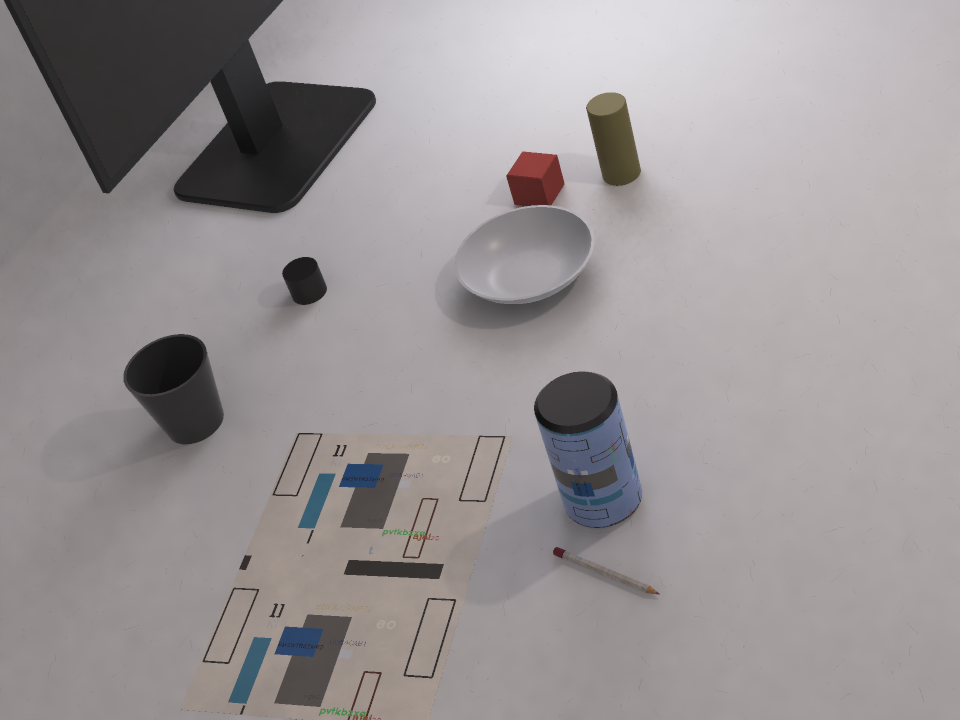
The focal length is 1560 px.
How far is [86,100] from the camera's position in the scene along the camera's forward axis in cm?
150.1

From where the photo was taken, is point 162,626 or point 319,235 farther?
point 319,235

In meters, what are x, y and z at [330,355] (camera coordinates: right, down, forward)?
(-0.144, -0.004, 1.501)

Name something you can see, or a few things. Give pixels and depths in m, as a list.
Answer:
- pencil (604, 571): 1.225 m
- bowl (524, 254): 1.533 m

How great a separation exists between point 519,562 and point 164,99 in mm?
654

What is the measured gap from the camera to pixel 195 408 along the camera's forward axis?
1.426 metres

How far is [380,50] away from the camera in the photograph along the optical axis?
1.883 m

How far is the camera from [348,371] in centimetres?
147.8

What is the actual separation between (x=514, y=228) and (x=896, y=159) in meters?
0.376

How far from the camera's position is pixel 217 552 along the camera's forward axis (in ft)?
4.430

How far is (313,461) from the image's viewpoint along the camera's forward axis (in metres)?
1.402

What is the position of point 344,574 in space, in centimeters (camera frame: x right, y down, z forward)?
(-11.3, 17.9, 129.6)

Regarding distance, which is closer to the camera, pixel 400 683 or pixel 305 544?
pixel 400 683

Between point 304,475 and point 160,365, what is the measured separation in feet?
0.622

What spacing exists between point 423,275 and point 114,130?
0.338m

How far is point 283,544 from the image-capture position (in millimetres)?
1338

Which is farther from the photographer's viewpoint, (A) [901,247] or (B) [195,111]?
(B) [195,111]

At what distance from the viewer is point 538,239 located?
1538 mm
